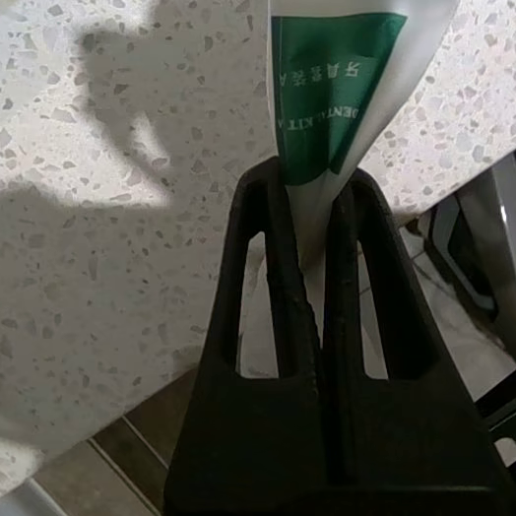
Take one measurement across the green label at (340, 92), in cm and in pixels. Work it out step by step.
Actual size ≈ 2.7 cm
Opposite edges: (338, 17), (343, 159)
Size in pixels = sqrt((343 - 338)^2 + (159 - 17)^2) = 142 px
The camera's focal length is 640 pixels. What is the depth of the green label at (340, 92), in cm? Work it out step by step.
Depth = focal length * actual size / size in pixels = 640 * 2.7 / 142 = 12.2 cm
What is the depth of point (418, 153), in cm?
20.2
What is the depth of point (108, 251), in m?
0.209
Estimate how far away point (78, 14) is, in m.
0.190
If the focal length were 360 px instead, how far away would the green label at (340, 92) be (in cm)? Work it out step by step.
Depth = focal length * actual size / size in pixels = 360 * 2.7 / 142 = 6.8 cm
